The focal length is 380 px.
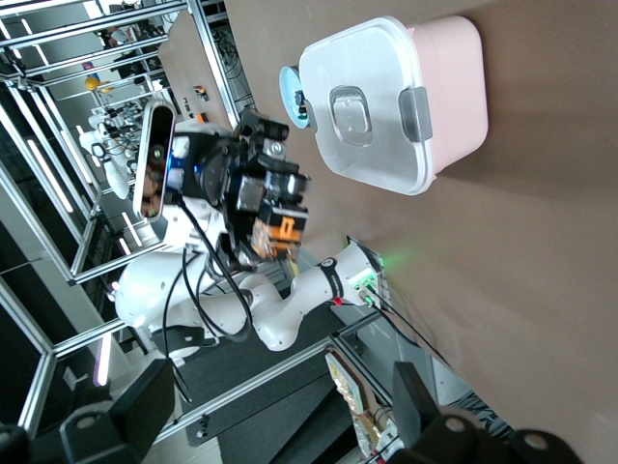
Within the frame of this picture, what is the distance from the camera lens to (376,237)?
1040 mm

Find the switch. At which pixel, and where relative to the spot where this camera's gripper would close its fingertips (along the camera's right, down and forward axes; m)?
(278, 224), offset (-0.018, -0.067, 0.164)

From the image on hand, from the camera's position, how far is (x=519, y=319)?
2.143ft

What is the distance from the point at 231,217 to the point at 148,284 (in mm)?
344

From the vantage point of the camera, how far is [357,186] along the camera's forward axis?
1.01 metres

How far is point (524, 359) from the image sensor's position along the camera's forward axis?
0.68 meters

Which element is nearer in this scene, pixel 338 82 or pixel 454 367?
pixel 338 82

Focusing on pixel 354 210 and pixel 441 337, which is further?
pixel 354 210

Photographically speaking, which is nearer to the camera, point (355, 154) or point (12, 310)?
point (355, 154)

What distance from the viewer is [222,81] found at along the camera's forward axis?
214.6cm

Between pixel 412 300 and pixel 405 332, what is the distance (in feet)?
0.56

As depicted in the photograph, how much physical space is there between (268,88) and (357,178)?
2.727 feet

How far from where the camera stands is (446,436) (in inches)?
3.92

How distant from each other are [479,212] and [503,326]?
23.3 cm

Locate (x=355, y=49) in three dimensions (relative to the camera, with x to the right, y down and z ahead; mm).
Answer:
(62, -255, 516)

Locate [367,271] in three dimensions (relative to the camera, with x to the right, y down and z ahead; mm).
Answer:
(166, 112, 1114)

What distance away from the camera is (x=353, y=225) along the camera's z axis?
114.9 centimetres

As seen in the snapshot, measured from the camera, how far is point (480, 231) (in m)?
0.66
